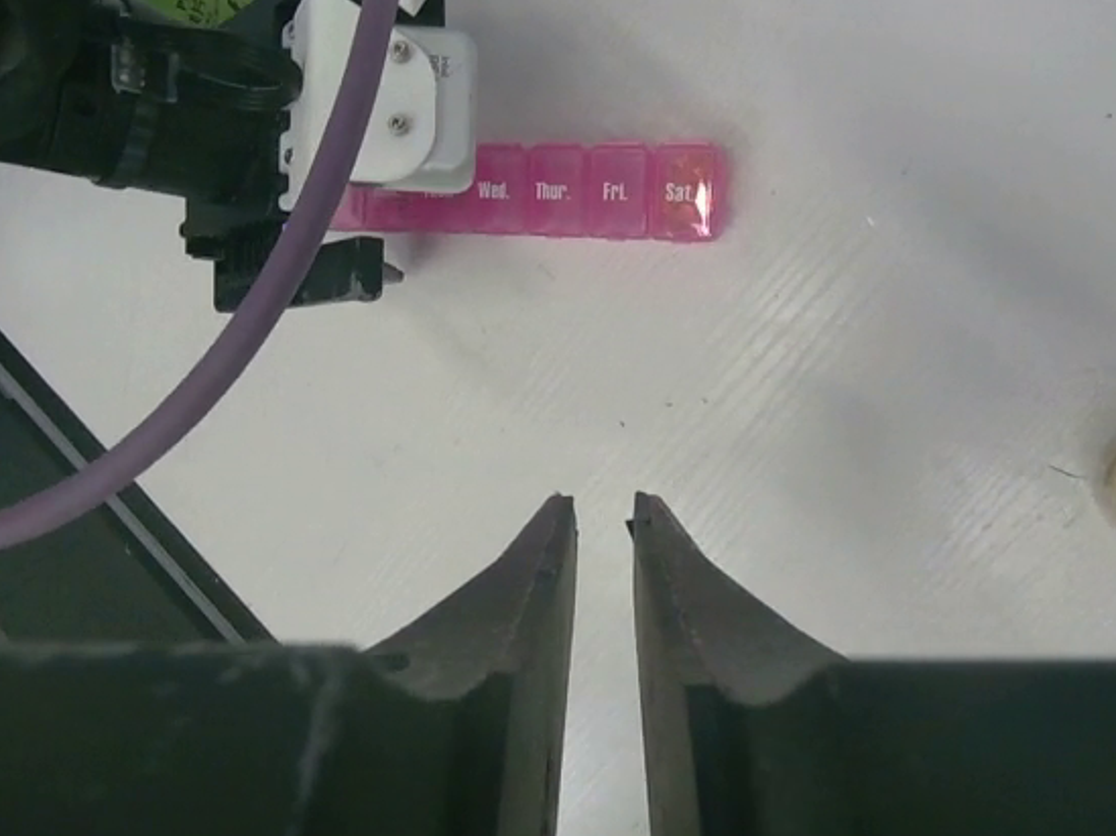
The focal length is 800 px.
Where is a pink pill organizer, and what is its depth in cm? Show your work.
Location: (623, 192)
Edges: (530, 147), (530, 234)
Apparent size = 234 - 147 = 87 px
Actual size ≈ 3.7 cm
Distance = focal length × actual size / apparent size = 800 × 3.7 / 87 = 34.0 cm
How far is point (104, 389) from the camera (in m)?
0.48
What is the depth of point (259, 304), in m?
0.18
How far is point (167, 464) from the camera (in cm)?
46.6
